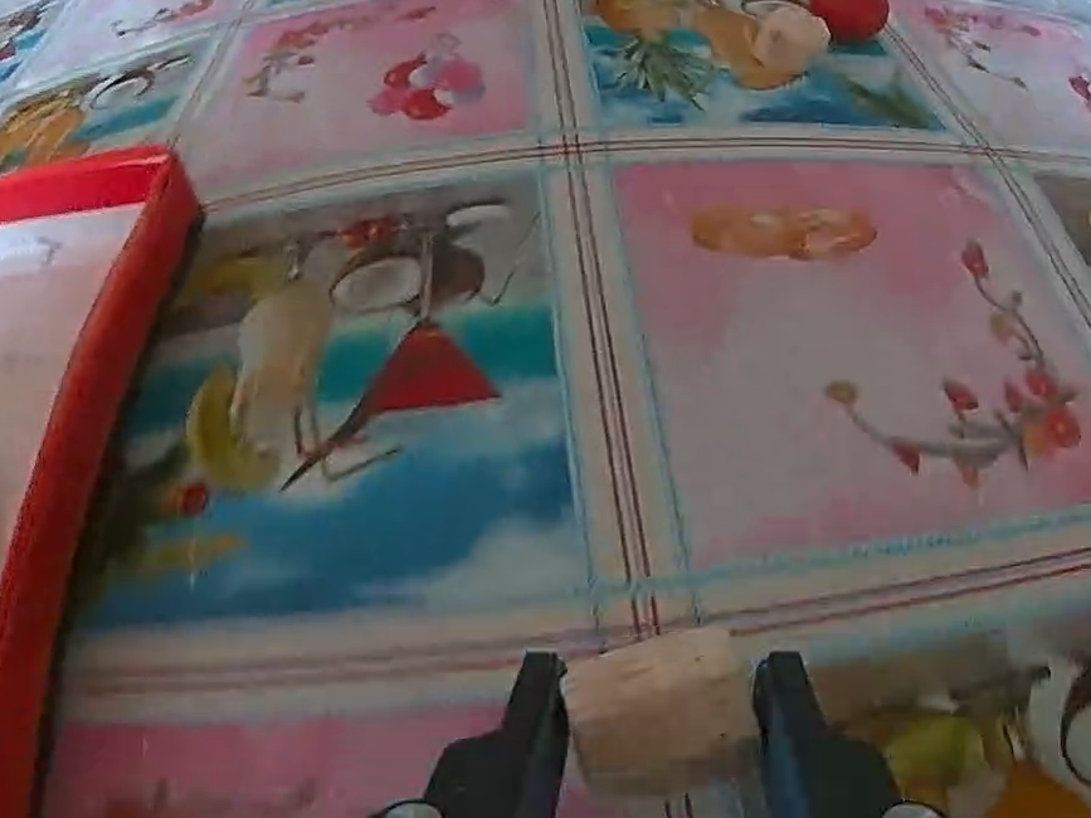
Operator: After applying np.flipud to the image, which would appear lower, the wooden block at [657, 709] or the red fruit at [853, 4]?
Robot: the red fruit
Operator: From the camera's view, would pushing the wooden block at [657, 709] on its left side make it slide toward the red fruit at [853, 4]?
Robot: yes
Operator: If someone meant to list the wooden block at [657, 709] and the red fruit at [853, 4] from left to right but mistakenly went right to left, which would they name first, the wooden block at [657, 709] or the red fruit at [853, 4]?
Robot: the red fruit
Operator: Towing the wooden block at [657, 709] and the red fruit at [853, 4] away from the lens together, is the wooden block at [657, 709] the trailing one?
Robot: yes
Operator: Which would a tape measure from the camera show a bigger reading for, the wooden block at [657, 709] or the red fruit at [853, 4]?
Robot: the red fruit
